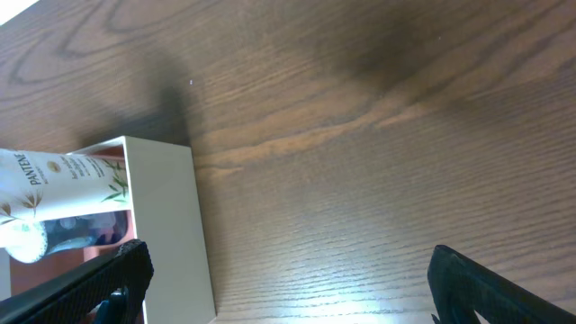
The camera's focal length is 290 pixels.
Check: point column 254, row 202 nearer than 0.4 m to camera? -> Yes
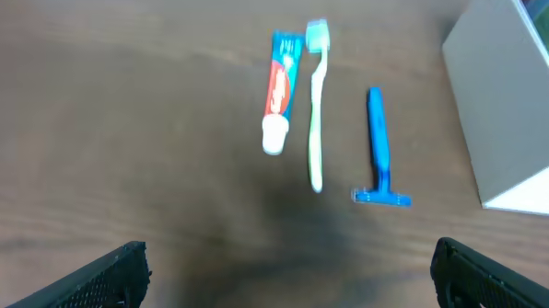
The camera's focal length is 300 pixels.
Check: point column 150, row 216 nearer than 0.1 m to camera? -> No
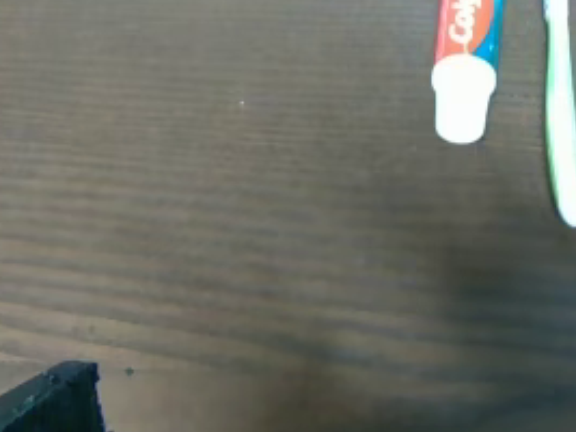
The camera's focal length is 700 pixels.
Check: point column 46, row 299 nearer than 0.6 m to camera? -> Yes
